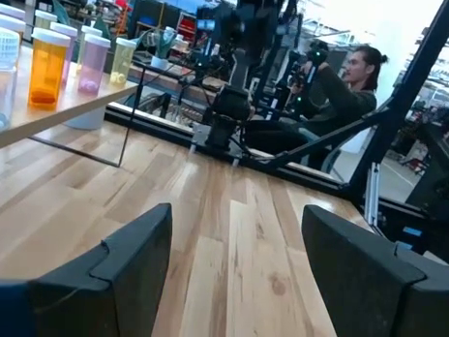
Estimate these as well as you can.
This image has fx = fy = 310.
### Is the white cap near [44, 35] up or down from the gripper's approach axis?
Up.

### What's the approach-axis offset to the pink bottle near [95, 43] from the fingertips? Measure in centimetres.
Around 27.1 centimetres.

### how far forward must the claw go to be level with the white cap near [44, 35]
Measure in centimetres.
Around 16.1 centimetres.

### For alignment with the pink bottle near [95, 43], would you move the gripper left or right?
Left.

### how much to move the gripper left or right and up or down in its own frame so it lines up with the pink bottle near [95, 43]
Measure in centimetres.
14.3 centimetres to the left, 6.5 centimetres up.

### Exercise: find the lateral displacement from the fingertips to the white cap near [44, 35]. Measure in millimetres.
142 millimetres to the left.

